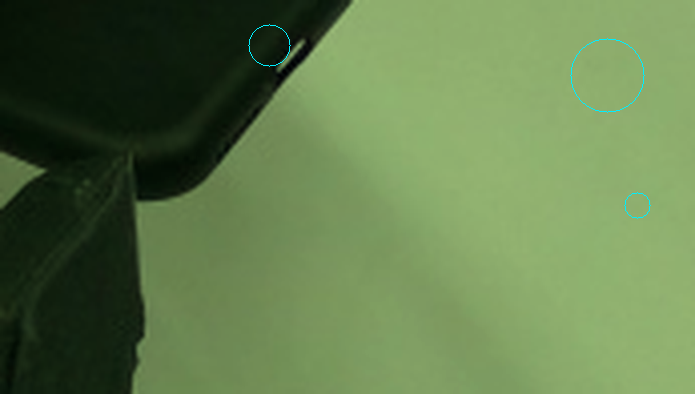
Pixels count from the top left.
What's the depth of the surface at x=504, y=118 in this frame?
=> 11.8 inches
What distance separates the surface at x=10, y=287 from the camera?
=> 2.7 inches
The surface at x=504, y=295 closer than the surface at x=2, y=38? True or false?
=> false
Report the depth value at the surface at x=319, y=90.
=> 11.5 inches
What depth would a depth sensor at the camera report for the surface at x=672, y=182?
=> 11.6 inches
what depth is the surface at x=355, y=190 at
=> 10.5 inches
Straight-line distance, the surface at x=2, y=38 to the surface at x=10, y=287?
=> 3.4 inches
